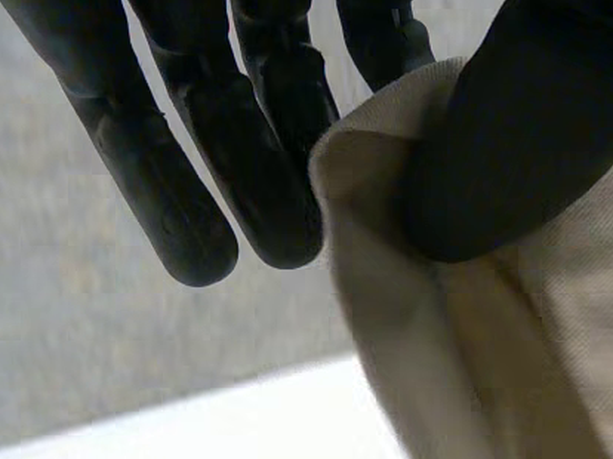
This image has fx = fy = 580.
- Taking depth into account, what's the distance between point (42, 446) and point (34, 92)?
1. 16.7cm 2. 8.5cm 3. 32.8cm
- 3
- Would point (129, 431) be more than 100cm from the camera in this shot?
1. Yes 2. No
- 2
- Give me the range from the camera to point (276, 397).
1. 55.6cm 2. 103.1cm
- 1
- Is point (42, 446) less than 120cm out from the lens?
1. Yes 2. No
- 1
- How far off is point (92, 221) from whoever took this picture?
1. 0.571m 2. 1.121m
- 1
